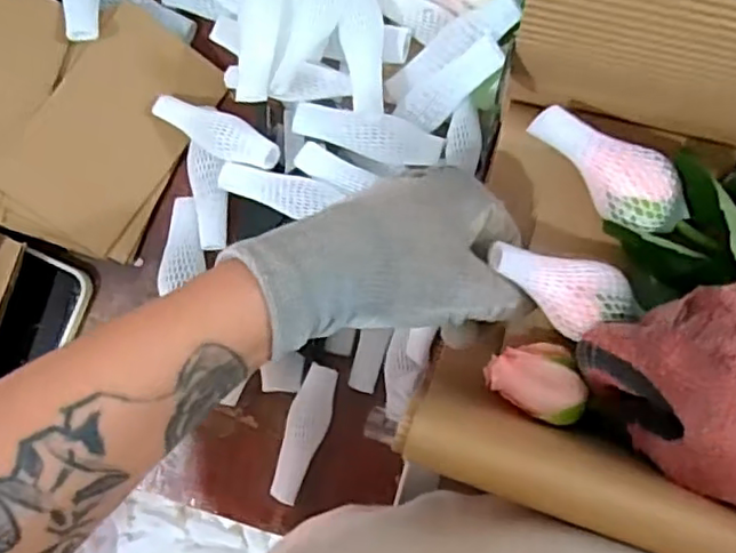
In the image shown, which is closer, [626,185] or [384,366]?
[626,185]

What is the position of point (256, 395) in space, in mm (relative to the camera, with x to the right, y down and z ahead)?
(-70, 75, 455)

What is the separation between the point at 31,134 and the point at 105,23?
0.08m

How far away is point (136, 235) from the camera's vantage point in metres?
0.46

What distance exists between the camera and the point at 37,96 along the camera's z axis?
440 mm

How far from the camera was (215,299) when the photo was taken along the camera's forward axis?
27.1cm

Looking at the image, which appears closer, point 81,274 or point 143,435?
point 143,435

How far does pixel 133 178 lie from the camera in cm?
45.7

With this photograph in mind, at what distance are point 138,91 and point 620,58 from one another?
0.990 feet

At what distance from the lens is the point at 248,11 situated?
0.41 metres

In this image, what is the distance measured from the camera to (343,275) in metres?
0.28

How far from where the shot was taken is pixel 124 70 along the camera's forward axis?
0.45 meters

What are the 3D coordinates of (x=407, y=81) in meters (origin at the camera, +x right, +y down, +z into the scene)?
(0.024, -0.117, 0.434)

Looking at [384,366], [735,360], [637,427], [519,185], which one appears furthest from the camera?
[384,366]

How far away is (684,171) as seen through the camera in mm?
323

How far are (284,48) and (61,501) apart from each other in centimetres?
26.3

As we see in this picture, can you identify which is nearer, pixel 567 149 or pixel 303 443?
pixel 567 149

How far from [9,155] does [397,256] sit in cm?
28.1

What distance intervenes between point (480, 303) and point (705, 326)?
0.09 m

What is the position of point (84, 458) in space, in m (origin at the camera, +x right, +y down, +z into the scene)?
(-0.102, 0.065, 0.259)

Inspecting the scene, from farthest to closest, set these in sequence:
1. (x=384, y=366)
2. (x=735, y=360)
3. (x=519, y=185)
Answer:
(x=384, y=366)
(x=519, y=185)
(x=735, y=360)

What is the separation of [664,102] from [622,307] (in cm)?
8.6

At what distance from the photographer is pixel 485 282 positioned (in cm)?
30.3
